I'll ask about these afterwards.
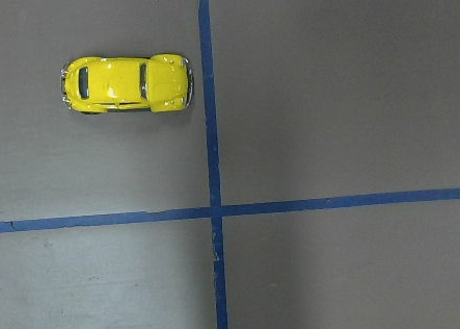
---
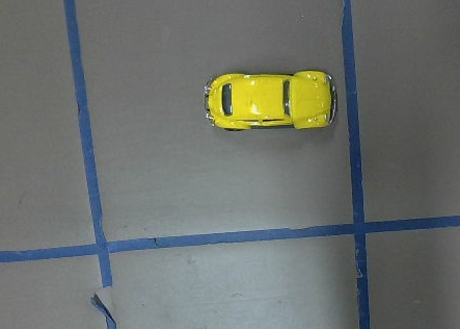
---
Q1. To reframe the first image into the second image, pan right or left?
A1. Left

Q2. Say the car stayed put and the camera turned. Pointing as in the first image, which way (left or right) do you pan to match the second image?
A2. Left

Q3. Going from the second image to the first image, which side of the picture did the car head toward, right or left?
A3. Left

